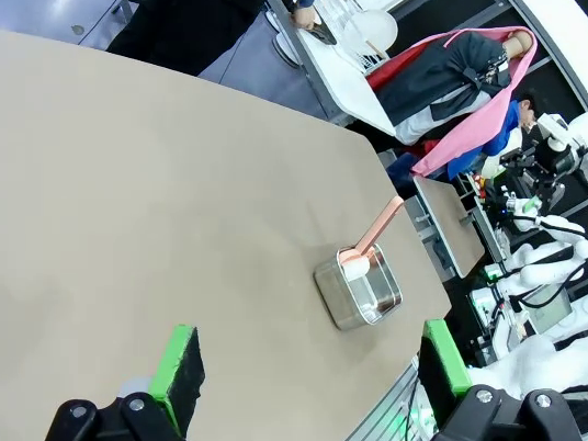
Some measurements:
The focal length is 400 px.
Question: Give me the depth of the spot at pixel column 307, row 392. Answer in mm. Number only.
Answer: 474

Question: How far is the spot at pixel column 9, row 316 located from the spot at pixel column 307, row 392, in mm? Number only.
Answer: 359

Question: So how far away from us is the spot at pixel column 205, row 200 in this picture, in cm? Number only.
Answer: 50.4

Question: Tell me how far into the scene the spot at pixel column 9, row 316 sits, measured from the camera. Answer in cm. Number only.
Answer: 24.9

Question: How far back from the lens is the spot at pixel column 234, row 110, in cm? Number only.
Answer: 67.0

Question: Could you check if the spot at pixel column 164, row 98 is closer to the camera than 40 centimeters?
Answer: nope

